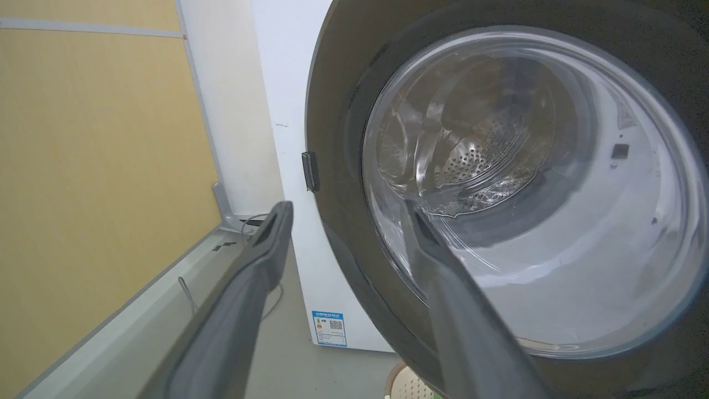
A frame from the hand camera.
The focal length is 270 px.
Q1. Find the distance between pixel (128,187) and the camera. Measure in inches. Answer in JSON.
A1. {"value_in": 28.7}

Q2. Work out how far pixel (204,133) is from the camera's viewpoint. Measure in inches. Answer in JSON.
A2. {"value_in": 38.9}

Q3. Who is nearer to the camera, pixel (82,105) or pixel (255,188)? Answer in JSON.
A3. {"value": "pixel (82,105)"}

